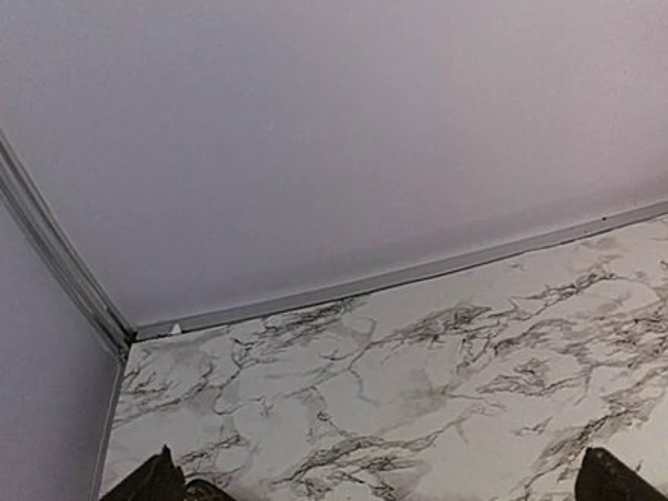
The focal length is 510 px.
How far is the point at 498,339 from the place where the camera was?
484mm

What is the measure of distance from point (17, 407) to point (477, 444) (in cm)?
45.1

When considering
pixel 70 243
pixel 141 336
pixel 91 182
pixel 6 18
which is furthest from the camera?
pixel 141 336

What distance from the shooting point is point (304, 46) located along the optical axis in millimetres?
442

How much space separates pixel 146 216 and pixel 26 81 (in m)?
0.201

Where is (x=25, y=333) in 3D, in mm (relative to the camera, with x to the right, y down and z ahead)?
(-342, 95, 495)

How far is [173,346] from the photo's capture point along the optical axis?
600 millimetres

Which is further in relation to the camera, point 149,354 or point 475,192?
point 149,354

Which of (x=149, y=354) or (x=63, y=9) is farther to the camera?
(x=149, y=354)

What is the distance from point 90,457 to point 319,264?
360 mm

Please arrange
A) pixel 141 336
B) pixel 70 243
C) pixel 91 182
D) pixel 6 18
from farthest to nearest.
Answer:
pixel 141 336, pixel 70 243, pixel 91 182, pixel 6 18

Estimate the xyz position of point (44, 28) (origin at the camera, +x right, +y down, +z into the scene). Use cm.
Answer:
(-28.4, -20.8, 41.1)

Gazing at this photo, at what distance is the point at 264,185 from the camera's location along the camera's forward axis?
53.6cm

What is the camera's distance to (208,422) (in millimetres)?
503

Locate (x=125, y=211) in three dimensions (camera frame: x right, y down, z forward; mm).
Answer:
(-236, -41, 548)

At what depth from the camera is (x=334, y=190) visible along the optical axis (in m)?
0.542

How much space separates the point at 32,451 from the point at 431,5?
59.2 centimetres

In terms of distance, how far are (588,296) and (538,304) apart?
55 millimetres

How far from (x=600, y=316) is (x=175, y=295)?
49.5 centimetres

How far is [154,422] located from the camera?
0.520m

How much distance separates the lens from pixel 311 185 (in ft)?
1.764

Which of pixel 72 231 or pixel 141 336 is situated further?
pixel 141 336

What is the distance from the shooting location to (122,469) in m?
0.480
